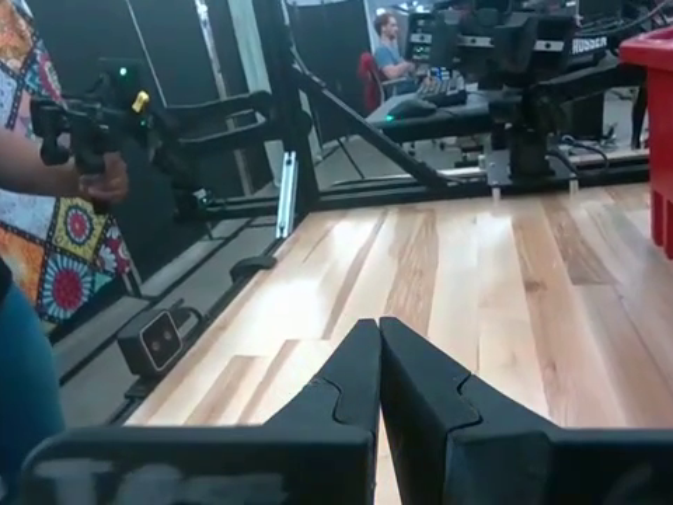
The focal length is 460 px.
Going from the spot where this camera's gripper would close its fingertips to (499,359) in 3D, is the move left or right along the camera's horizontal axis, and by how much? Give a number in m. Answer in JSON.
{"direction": "right", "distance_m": 0.118}

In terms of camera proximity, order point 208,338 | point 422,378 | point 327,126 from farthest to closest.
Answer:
point 327,126, point 208,338, point 422,378

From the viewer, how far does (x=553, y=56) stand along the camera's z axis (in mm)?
510

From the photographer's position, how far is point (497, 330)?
393 millimetres

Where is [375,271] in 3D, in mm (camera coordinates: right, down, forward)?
(46, 23, 539)

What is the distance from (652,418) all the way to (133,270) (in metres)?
2.802

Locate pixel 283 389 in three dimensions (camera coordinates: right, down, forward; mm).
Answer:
(-43, 112, 372)

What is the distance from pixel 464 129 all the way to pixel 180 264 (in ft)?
7.958

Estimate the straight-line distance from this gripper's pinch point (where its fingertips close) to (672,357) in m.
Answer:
0.322

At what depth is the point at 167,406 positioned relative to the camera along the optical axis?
38.1cm

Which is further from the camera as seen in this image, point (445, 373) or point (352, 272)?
point (352, 272)

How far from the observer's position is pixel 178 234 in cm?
312.2

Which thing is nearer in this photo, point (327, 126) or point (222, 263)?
point (327, 126)

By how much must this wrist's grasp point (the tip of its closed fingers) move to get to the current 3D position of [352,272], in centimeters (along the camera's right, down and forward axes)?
(0.9, 0.5, 43.7)

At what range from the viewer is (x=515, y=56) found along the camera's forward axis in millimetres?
501

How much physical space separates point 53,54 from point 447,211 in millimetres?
2359

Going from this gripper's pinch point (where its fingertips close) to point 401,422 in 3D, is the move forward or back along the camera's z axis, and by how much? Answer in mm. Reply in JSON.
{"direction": "back", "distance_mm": 27}

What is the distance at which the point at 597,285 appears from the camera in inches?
16.75

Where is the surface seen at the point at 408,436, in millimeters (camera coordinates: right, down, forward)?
(12, 32, 78)

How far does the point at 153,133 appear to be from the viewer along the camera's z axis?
795mm

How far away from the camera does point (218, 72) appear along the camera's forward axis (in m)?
3.650

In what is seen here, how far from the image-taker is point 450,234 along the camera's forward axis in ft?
1.964

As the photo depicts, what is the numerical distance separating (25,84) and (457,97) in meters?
1.973

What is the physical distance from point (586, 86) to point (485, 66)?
256 mm

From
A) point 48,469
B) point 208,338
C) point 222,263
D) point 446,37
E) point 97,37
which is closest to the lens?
point 48,469

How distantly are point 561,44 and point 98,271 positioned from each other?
8.239ft
